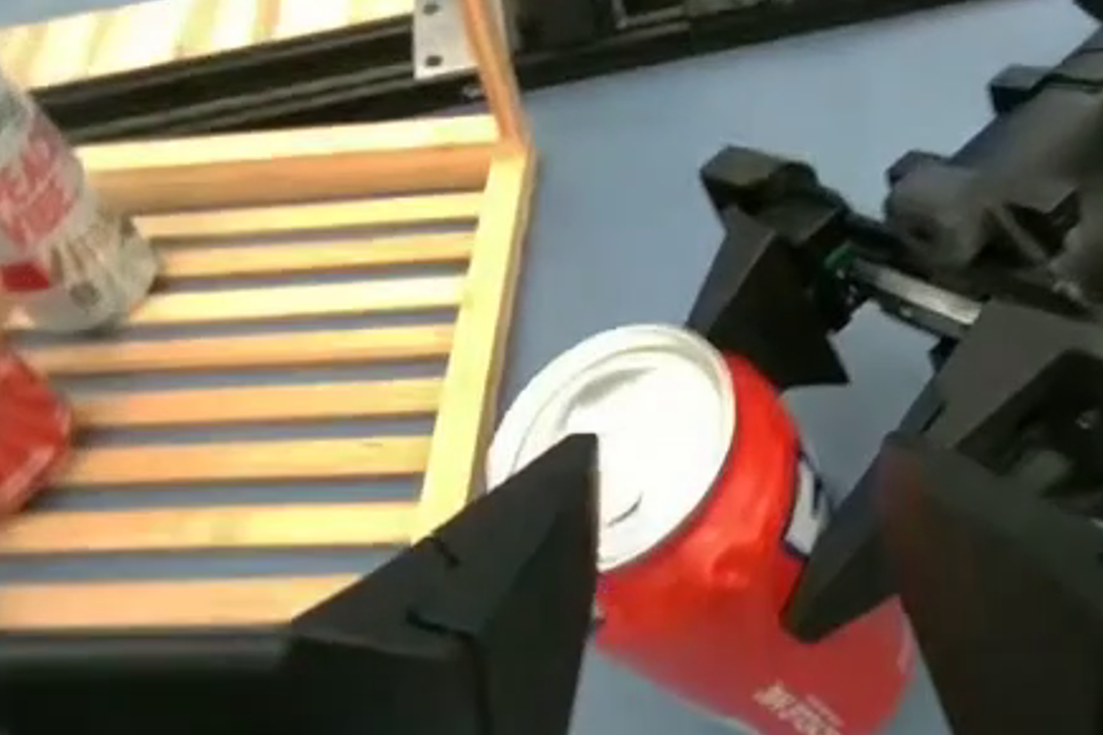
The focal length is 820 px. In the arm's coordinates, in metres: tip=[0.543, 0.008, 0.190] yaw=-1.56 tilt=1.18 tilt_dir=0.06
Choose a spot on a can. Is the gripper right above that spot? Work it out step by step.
Can: at (683, 525)
Spot straight below the gripper: (760, 666)
Offset right in the image ≈ -0.011 m
Offset up in the image ≈ 0.012 m
Image right, in the arm's axes = (cos(yaw), sin(yaw)) = (cos(-1.56), sin(-1.56)) = (0.011, -1.000)
Image up, in the arm's axes = (-sin(yaw), cos(yaw)) = (1.000, 0.011)
Move = offset right * image right + offset up * image up = -0.011 * (0.011, -1.000) + 0.012 * (1.000, 0.011) = (0.012, 0.011) m
Goal = tip + move = (0.543, 0.008) + (0.012, 0.011) = (0.555, 0.019) m
Distance to move = sqrt(0.012^2 + 0.011^2) = 0.016 m
Lined up (within 0.02 m)? 0.016 < 0.02, so yes
